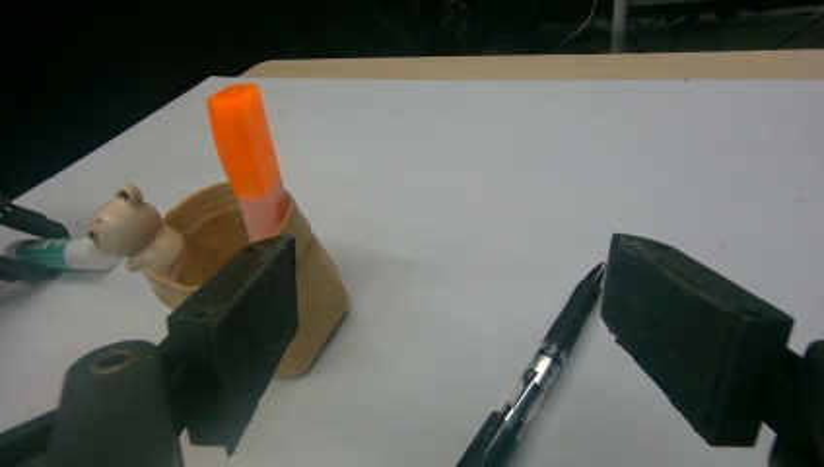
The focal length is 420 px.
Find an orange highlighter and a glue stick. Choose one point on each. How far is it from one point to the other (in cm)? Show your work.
Orange highlighter: pixel (243, 144), depth ≈ 15.9 cm
Glue stick: pixel (59, 253), depth ≈ 31.2 cm
Offset across the image ≈ 20.5 cm
Depth offset = 31.2 − 15.9 = 15.3 cm
Total distance = √(offset across the image² + depth offset²) = √(20.5² + 15.3²) = 25.6 cm
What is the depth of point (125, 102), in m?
1.168
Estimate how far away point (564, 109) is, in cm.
32.0
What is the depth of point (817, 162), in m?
0.223
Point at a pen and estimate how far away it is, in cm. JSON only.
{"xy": [498, 436], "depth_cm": 15.8}
